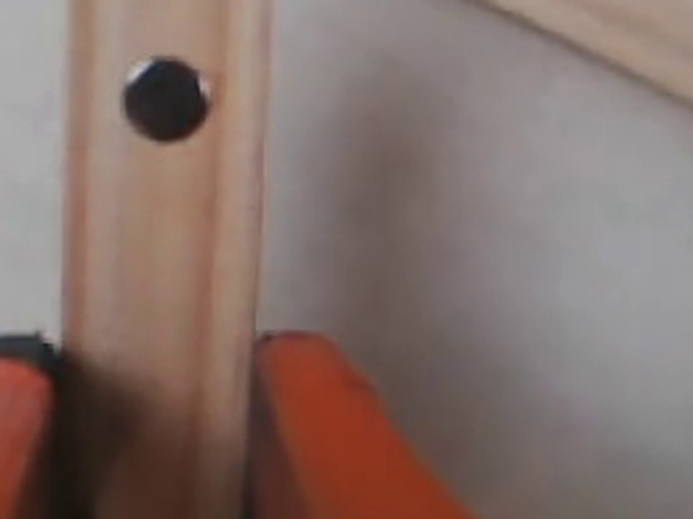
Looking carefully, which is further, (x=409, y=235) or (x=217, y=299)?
(x=409, y=235)

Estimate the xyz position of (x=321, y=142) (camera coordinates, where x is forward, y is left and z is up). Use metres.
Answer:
(0.145, 0.003, 0.013)

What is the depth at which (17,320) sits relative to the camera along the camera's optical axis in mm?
148

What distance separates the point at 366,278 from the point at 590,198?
0.026 m

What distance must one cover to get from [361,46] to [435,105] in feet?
0.034

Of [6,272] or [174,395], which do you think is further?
[6,272]

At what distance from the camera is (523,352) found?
152 mm

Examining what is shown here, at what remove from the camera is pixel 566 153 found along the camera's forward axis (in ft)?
0.482

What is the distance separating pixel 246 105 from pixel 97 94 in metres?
0.011

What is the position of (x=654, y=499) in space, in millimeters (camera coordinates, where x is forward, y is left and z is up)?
(156, -33, -26)

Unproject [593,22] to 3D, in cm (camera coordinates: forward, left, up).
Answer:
(13.4, -2.4, 2.4)

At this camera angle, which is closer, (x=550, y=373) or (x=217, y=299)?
(x=217, y=299)

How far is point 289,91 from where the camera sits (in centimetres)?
14.4

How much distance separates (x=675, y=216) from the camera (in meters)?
0.149

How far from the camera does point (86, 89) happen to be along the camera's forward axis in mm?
97

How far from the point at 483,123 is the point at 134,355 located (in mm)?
58

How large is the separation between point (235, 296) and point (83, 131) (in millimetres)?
17

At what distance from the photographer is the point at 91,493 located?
0.291ft

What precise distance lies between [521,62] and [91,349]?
0.209ft

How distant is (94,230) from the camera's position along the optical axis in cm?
9.9

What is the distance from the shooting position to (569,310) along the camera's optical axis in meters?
0.151
